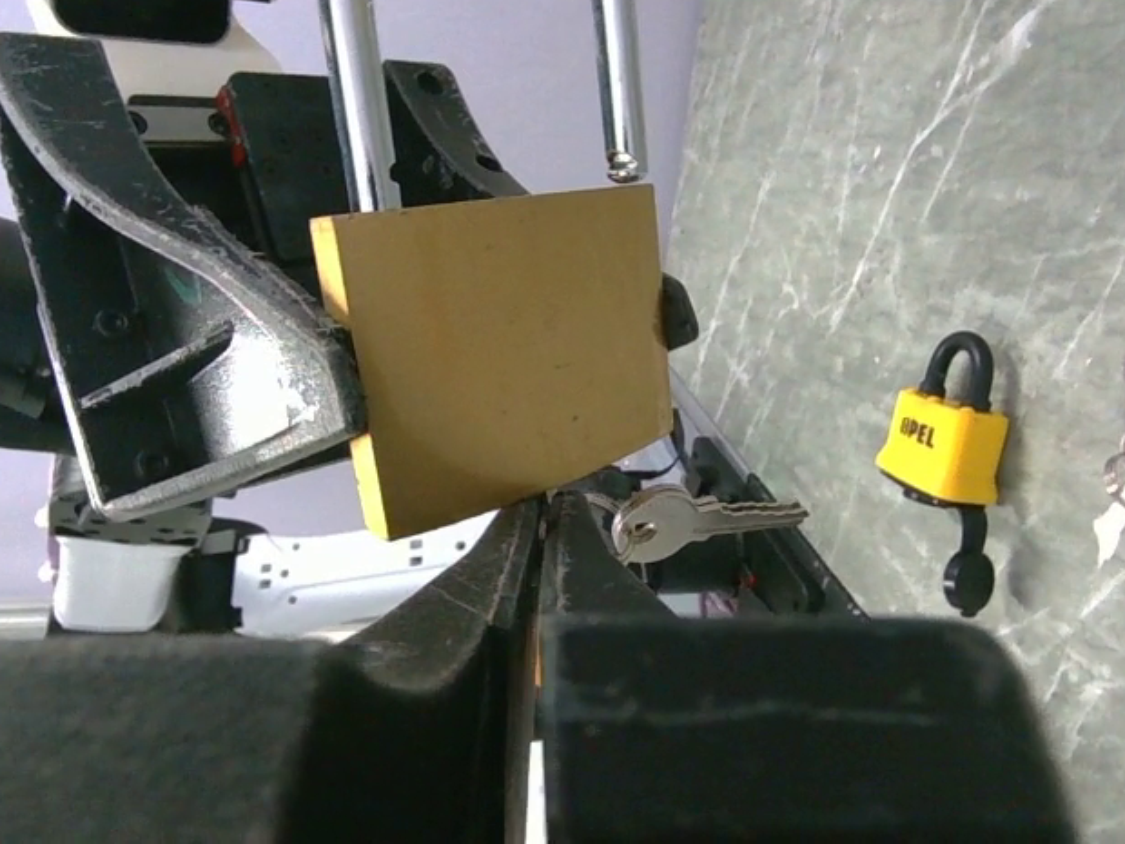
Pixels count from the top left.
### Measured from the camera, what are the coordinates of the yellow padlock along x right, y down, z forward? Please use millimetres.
(136, 15, 295)

